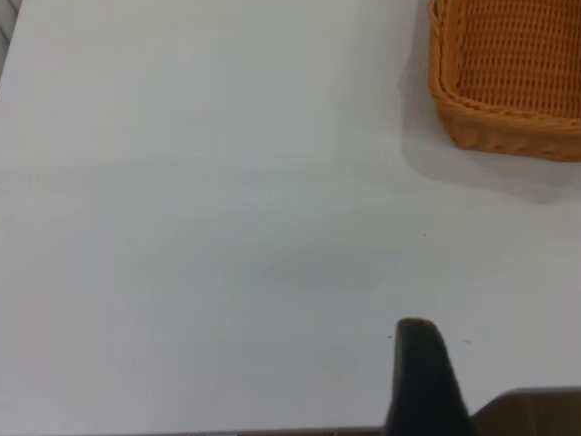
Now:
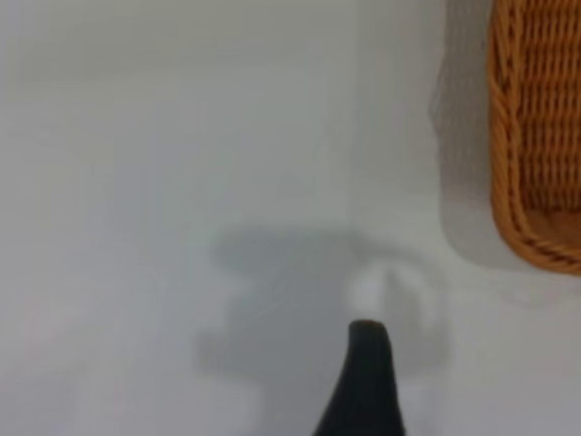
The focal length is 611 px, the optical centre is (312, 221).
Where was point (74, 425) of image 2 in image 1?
[101, 259]
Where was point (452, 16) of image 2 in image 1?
[417, 33]
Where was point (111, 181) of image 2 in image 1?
[167, 104]
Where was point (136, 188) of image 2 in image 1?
[184, 110]
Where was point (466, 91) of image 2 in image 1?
[424, 74]
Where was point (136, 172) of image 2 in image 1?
[186, 100]
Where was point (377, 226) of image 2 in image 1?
[354, 148]
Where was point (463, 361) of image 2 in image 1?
[412, 241]
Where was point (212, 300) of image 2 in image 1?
[225, 184]
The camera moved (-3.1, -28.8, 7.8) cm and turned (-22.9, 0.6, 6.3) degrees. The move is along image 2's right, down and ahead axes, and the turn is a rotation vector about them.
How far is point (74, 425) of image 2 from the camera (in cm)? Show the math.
Same point in image 1: (101, 259)
Lens distortion: small
With the camera's turn undone = (101, 259) rotated by (22.9, -0.6, -6.3) degrees = (75, 32)
Disparity in y = 32 - 425 = -393 px
Pixels from centre = 32 - 221 = -189 px
Depth = (focal length * move down - pixels from centre * move ahead) / disparity = (611 * (-28.8) - (-189) * 7.8) / (-393) = (-17596.8 - (-1474.2)) / (-393) = -16122.6 / (-393) = 41.0 cm
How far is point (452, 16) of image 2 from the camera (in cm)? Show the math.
Same point in image 1: (417, 33)
Lens distortion: small
With the camera's turn undone = (417, 33) rotated by (22.9, -0.6, -6.3) degrees = (394, -305)
Disparity in y = -305 - 16 = -321 px
Pixels from centre = -305 - 221 = -526 px
Depth = (focal length * move down - pixels from centre * move ahead) / disparity = (611 * (-28.8) - (-526) * 7.8) / (-321) = (-17596.8 - (-4102.8)) / (-321) = -13494 / (-321) = 42.0 cm
